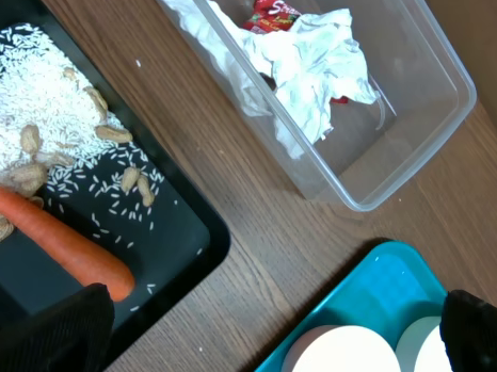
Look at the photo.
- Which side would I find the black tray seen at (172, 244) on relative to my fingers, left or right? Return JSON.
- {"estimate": "left"}
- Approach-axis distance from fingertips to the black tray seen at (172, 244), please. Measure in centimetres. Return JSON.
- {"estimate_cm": 18.5}
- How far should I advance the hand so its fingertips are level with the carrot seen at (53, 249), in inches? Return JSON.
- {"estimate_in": 5.5}
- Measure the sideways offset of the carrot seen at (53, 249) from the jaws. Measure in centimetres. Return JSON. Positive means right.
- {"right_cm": -17.0}
